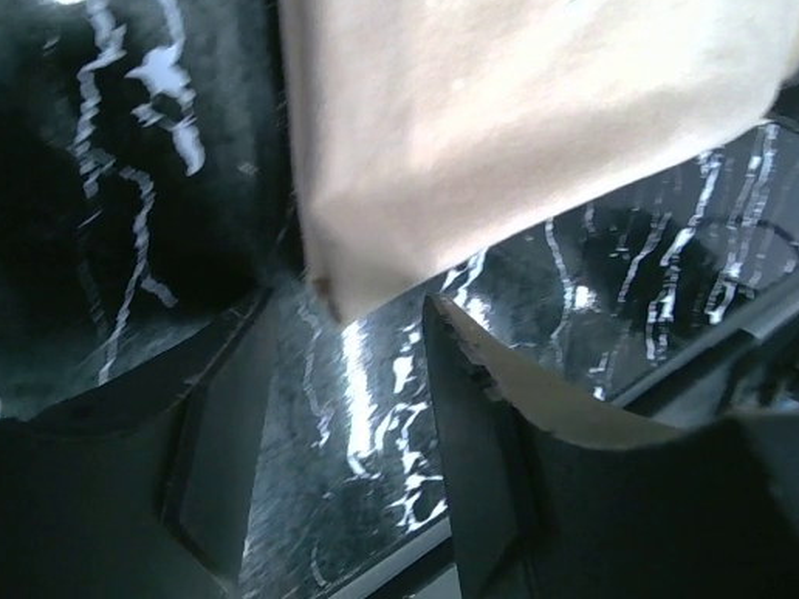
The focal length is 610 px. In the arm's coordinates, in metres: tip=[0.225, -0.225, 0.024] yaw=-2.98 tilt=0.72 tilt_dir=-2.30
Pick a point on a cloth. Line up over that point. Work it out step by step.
Cloth: pixel (524, 33)
Spot straight below the gripper: (342, 307)
Offset right in the image ≈ 0.053 m
Offset up in the image ≈ 0.062 m
Image right, in the arm's axes = (cos(yaw), sin(yaw)) = (cos(-2.98), sin(-2.98)) = (-0.987, -0.161)
Image up, in the arm's axes = (-sin(yaw), cos(yaw)) = (0.161, -0.987)
Move = offset right × image right + offset up × image up = 0.053 × (-0.987, -0.161) + 0.062 × (0.161, -0.987) = (-0.042, -0.070) m
Target = tip + move = (0.225, -0.225) + (-0.042, -0.070) = (0.183, -0.295) m
Distance to move = √((-0.042)² + (-0.070)²) = 0.082 m
Lined up before moving (within 0.02 m)? 0.082 ≥ 0.02, so no
